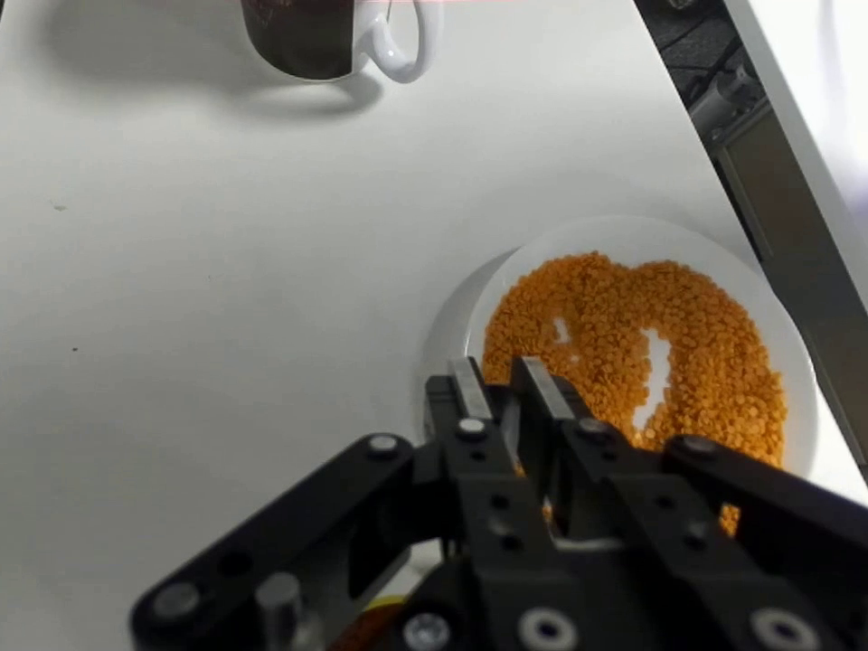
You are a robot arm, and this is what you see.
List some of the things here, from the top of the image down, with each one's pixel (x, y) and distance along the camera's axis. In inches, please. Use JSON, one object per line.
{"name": "silver metal device", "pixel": [728, 94], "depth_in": 26.6}
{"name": "white plate", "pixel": [630, 240], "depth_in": 13.7}
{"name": "orange lentil", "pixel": [587, 316], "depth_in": 13.3}

